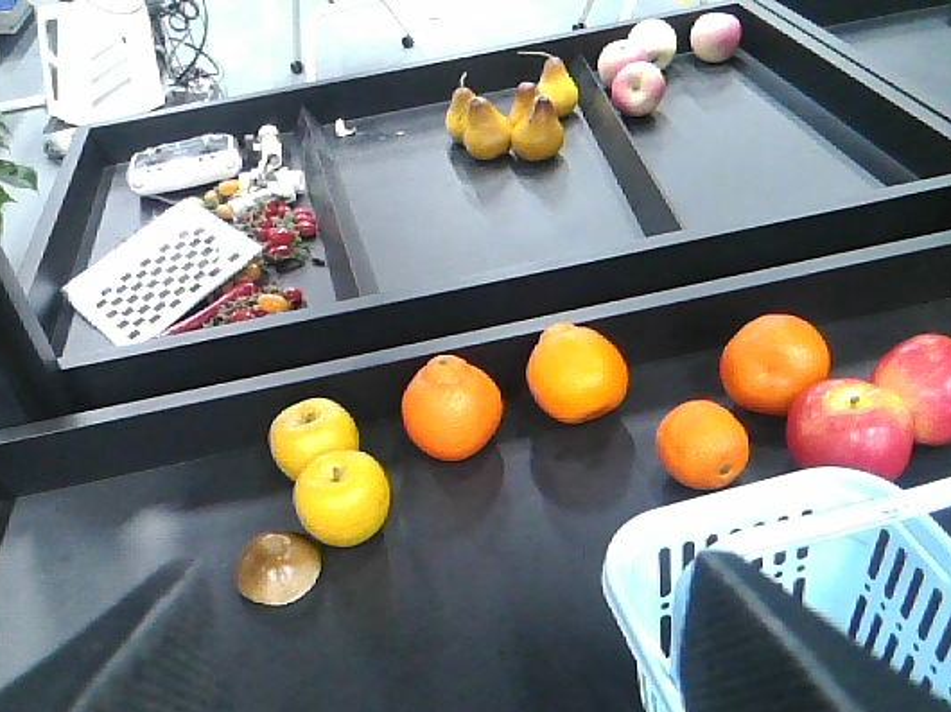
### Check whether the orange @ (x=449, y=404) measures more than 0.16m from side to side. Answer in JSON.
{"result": false}

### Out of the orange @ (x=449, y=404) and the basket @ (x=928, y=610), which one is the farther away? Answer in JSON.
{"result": "orange"}

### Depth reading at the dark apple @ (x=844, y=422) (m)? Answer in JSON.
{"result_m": 0.690}

